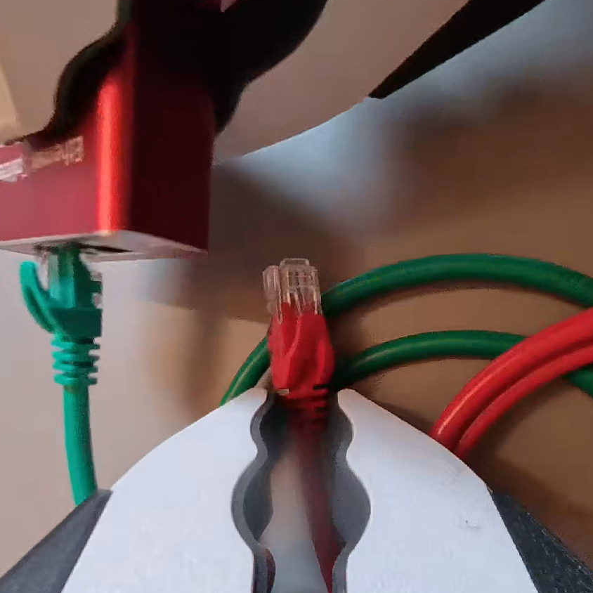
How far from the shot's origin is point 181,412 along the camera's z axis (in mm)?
159

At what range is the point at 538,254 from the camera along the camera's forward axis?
0.464 feet

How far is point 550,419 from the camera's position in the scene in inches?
5.23

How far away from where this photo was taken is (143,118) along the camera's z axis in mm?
106

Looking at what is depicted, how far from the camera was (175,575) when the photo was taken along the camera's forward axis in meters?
0.072

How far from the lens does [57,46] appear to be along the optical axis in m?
0.097

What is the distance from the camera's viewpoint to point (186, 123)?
0.114m
